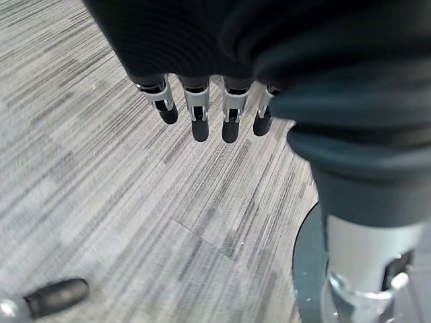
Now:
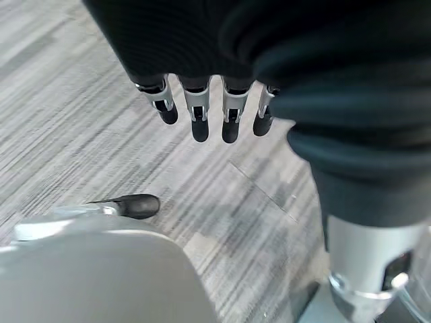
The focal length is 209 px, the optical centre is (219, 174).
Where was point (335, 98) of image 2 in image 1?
on the gripper
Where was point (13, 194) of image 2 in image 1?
out of view
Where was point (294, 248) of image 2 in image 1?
[249, 299]
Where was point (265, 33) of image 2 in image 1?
on the gripper
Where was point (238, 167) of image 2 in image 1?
[182, 223]
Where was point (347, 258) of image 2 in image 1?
on the gripper
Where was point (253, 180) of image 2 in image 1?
[199, 234]
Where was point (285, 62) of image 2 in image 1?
on the gripper
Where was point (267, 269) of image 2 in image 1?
out of view
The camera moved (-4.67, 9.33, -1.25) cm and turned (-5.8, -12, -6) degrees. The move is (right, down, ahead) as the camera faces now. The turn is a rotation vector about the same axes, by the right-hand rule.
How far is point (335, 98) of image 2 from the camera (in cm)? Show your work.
Match in image 1: it moves with the camera, so can't triangulate
Depth by eye: about 5.0 cm
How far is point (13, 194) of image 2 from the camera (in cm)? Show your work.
Match in image 1: out of view, so can't triangulate
Depth by eye: about 49.0 cm
